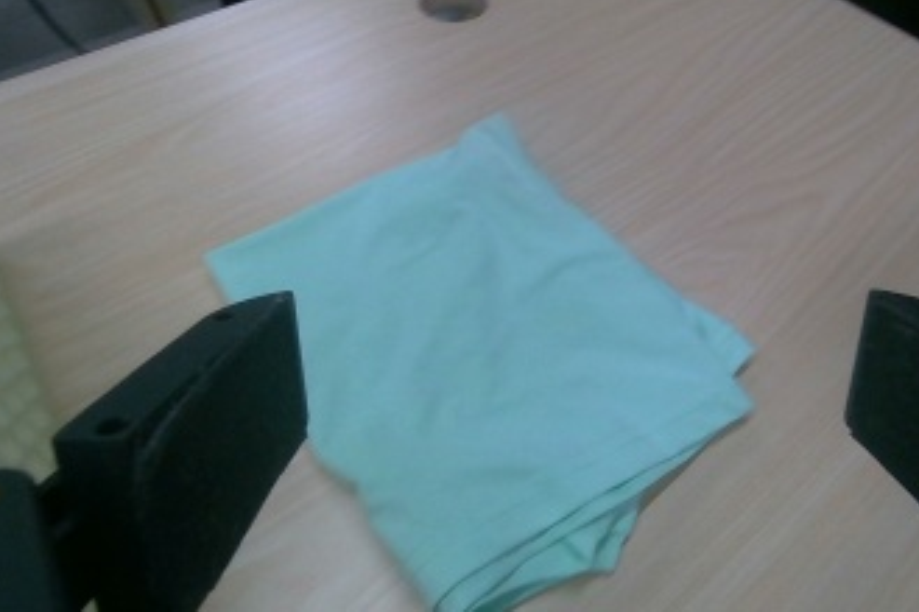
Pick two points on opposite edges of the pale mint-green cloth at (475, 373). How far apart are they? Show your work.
Real span ≈ 16.4 cm
Endpoints: (325, 460), (649, 273)
Apparent span = √((649 − 325)² + (460 − 273)²) = 374 px
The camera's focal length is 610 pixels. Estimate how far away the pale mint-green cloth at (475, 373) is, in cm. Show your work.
Depth = focal length × real span ÷ apparent span = 610 × 16.4 ÷ 374 = 26.7 cm
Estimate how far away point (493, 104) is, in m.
0.372
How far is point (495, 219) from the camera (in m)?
0.314
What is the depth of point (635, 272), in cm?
28.6
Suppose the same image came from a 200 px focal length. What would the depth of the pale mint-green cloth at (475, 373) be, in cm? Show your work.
Depth = focal length × real span ÷ apparent span = 200 × 16.4 ÷ 374 = 8.8 cm
